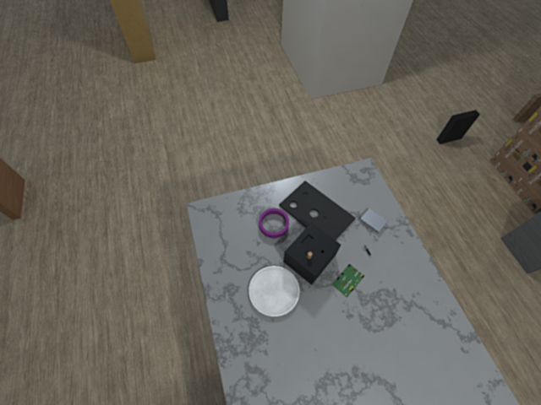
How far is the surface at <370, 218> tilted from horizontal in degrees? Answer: about 0 deg
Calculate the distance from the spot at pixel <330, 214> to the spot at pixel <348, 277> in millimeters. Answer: about 203 mm
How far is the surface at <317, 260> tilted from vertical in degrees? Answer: about 90 deg
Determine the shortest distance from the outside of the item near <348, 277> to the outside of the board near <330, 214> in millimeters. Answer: about 75 mm
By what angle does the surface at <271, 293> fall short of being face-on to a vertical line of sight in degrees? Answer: about 0 deg
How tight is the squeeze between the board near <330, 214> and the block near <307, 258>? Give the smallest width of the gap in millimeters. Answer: about 11 mm
